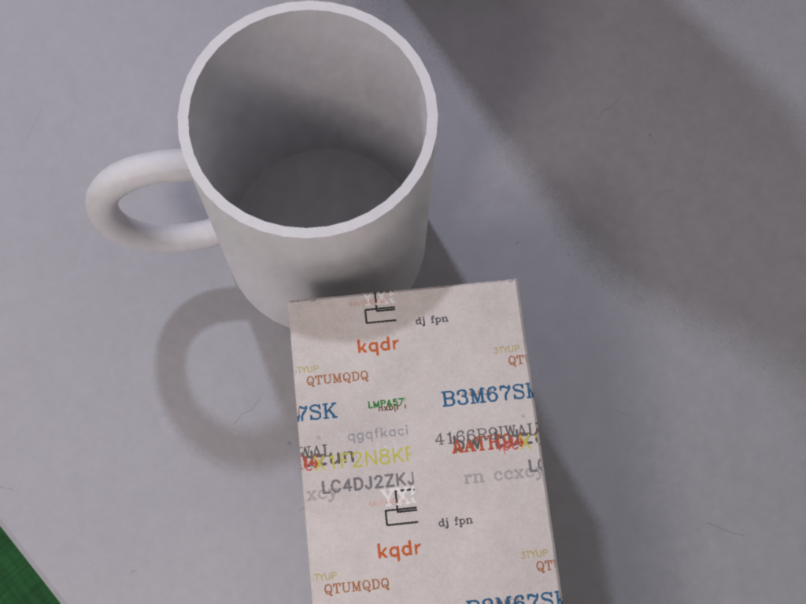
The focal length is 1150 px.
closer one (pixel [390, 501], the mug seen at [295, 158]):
pixel [390, 501]
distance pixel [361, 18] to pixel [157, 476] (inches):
6.9
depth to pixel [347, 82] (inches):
14.9
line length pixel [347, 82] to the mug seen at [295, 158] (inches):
2.4
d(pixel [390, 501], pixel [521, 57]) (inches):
8.0
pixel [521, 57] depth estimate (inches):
17.7
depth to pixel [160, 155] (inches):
13.3
